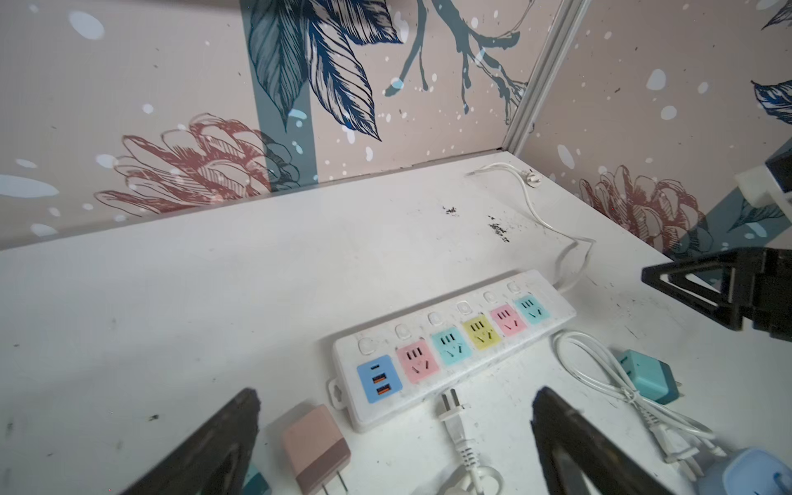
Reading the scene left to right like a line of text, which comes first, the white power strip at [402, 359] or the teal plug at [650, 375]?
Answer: the white power strip
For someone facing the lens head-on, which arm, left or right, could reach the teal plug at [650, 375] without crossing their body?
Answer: left
